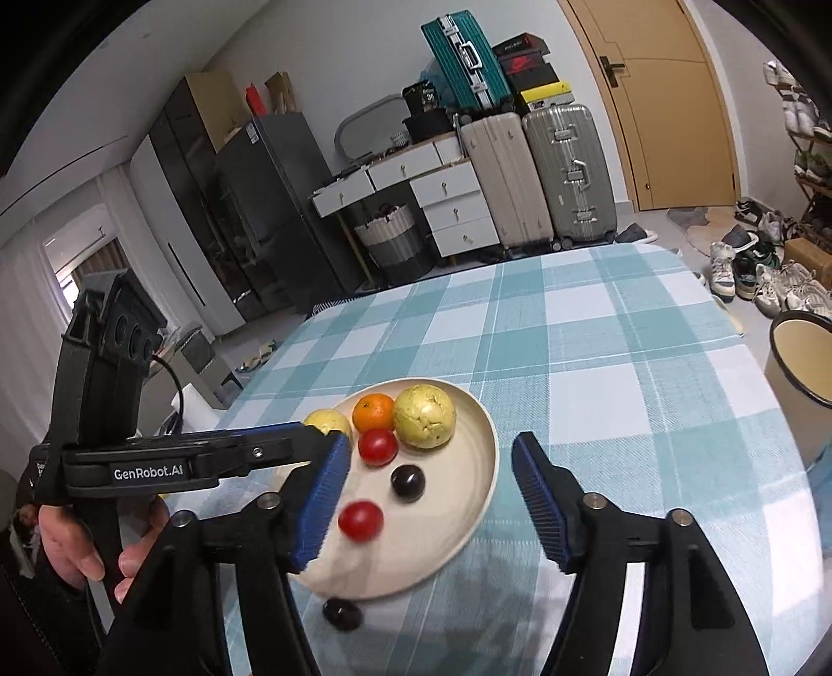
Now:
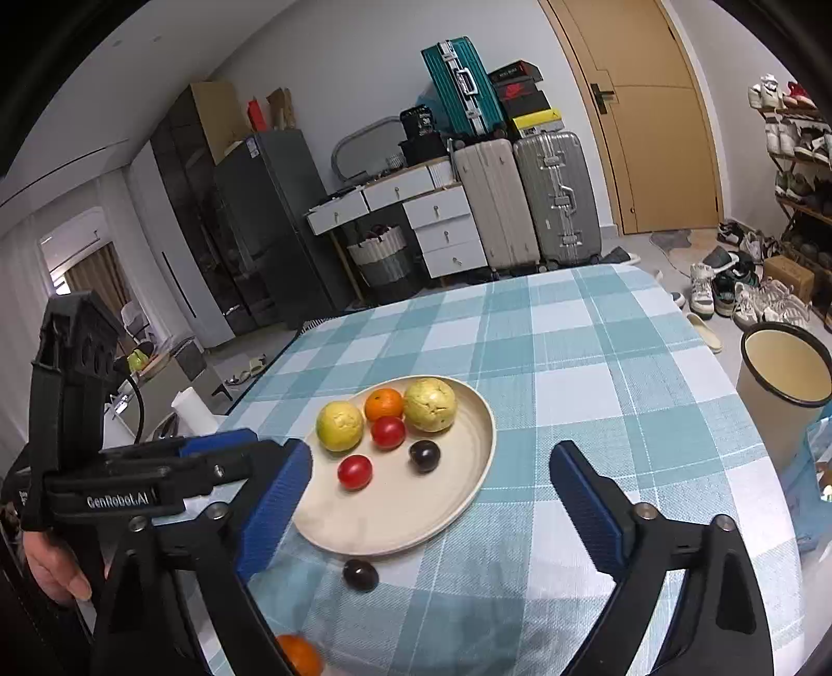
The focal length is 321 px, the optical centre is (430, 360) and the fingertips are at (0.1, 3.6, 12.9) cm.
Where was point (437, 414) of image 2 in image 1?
[430, 430]
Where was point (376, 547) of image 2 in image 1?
[361, 585]
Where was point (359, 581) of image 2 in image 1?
[341, 622]
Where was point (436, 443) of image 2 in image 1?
[422, 468]
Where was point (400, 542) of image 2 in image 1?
[386, 582]
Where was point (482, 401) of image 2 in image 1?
[484, 412]
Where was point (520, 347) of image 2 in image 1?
[532, 341]
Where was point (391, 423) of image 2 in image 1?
[380, 436]
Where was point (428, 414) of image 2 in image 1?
[420, 430]
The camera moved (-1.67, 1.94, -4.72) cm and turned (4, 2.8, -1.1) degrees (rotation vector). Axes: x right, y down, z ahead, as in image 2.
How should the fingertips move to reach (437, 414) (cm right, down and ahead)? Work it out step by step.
Match in image 1: (430, 430)
Lens distortion: small
Without the rotation = (430, 430) rotated by (-4, -2.8, 1.1) degrees = (413, 454)
Shift in y = 454 - 414 = 40 px
Pixels from centre = 454 - 360 = 94 px
Depth = (focal length * move down - pixels from centre * move ahead) / shift = (321 * 1.94 - 94 * (-4.72)) / 40 = (622.74 - (-443.68)) / 40 = 1066.42 / 40 = 26.7 cm
Right of the camera = (x - centre x) * depth / focal length = (437 - 430) * 26.7 / 321 = 0.6 cm
Down from the camera = (y - centre y) * depth / focal length = (414 - 360) * 26.7 / 321 = 4.5 cm
Offset = (right, down, depth) - fingertips = (0.6, 4.5, 26.7) - (0.1, 3.6, 12.9) = (0.5, 0.9, 13.8) cm
Between the fingers? no
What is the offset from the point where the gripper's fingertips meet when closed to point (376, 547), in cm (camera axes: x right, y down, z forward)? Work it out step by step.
Match in image 1: (361, 585)
Lens distortion: too large to triangulate
Depth: about 20.2 cm
Right of the camera: about -3.9 cm
Down from the camera: about 13.6 cm
Offset = (right, down, depth) - fingertips = (-3.9, 13.6, 20.2) - (0.1, 3.6, 12.9) = (-4.0, 10.0, 7.3) cm
Between the fingers? no
